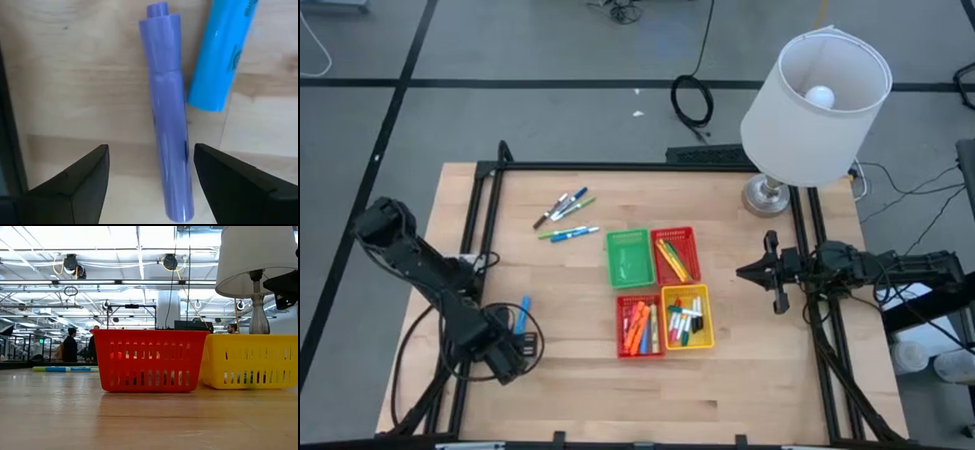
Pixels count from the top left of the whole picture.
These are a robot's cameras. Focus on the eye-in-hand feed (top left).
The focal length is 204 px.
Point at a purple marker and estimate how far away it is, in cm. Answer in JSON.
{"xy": [167, 138], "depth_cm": 10.1}
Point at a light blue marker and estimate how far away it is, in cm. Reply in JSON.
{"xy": [222, 56], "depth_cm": 8.9}
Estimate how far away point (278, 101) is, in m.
0.107
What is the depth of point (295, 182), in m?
0.128
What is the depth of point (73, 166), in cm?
7.9
